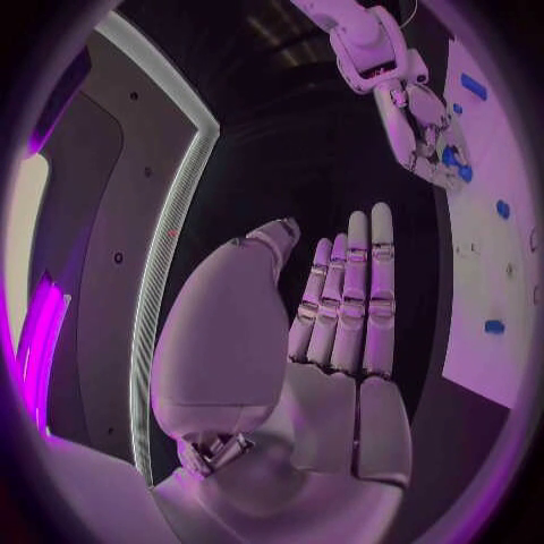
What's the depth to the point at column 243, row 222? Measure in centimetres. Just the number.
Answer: 86.2
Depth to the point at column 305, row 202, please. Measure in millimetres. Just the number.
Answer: 707
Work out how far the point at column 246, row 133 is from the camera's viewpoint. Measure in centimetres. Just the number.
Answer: 110.6
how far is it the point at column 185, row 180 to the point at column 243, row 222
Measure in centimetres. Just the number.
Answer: 84.0
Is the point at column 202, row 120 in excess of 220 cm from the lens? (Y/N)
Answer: N.
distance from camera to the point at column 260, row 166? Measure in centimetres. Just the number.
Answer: 91.4
